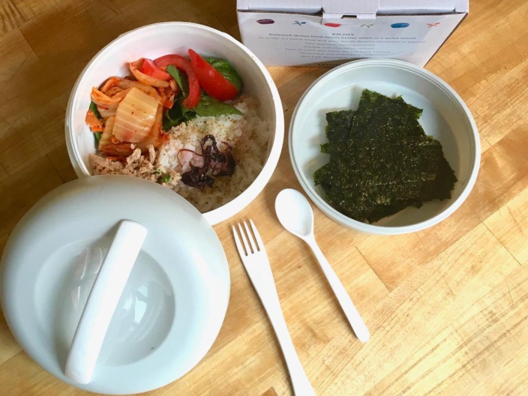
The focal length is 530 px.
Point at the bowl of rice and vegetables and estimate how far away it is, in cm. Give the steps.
Pixel: (178, 115)
Endpoints: (75, 85), (281, 147)
Apparent span = √((281 - 75)² + (147 - 85)²) = 215 px
Real span ≈ 16.8 cm
Distance from the camera = focal length × real span / apparent span = 530 × 16.8 / 215 = 41.4 cm
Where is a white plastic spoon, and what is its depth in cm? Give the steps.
Pixel: (303, 229)
Endpoints: (282, 191), (367, 340)
Apparent span = √((367 - 282)² + (340 - 191)²) = 172 px
Real span ≈ 13.7 cm
Distance from the camera = focal length × real span / apparent span = 530 × 13.7 / 172 = 42.2 cm
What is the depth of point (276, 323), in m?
0.406
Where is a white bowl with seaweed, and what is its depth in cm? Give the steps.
Pixel: (383, 146)
Endpoints: (293, 116), (475, 178)
Apparent span = √((475 - 293)² + (178 - 116)²) = 192 px
Real span ≈ 16.2 cm
Distance from the camera = focal length × real span / apparent span = 530 × 16.2 / 192 = 44.7 cm
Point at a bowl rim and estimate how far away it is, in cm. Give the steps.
Pixel: (271, 145)
Endpoints: (73, 86), (280, 153)
Apparent span = √((280 - 73)² + (153 - 86)²) = 218 px
Real span ≈ 15.6 cm
Distance from the camera = focal length × real span / apparent span = 530 × 15.6 / 218 = 37.9 cm
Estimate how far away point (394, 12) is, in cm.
38.6
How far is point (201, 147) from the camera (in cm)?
42.3
